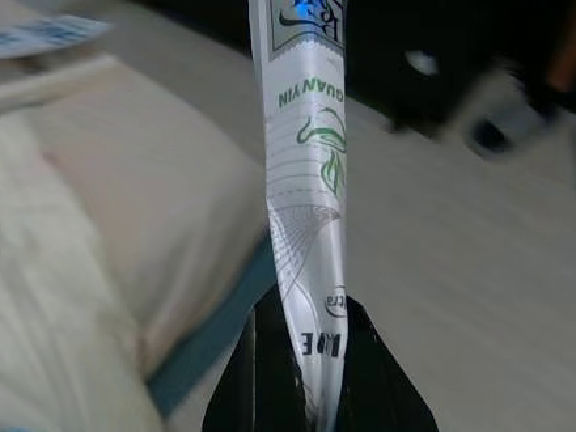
1. Work out how much farther the point at <41, 386> lies from the camera than the flat white tube at <301, 121> does. Report lengths in cm. Reply in plain English.
The point at <41, 386> sits 29.7 centimetres further back.
2. Work out how much farther the point at <571, 368> lies from the camera than the point at <330, 106> does. Report lengths in cm. Reply in plain English.
The point at <571, 368> sits 80.6 centimetres further back.
3. Work out how much farther the point at <496, 385> lies from the camera than the point at <325, 242> does. Report lengths in cm. Reply in plain English.
The point at <496, 385> sits 79.5 centimetres further back.
4. Depth estimate for the point at <326, 128>, please. Report lengths in cm. Reply in plain English.
It's 9.8 centimetres away.
5. How far is the point at <49, 231> from me, looking through this camera in cm? Reply in plain English.
Around 46.0 centimetres.
6. Checking: how far is the flat white tube at <301, 121> from the point at <326, 128> in cm? Reply in plain English.
My estimate is 0.5 centimetres.
7. Any idea how far the point at <41, 386> is from the point at <496, 385> in cm? Reply in plain English.
I'd say 73.0 centimetres.
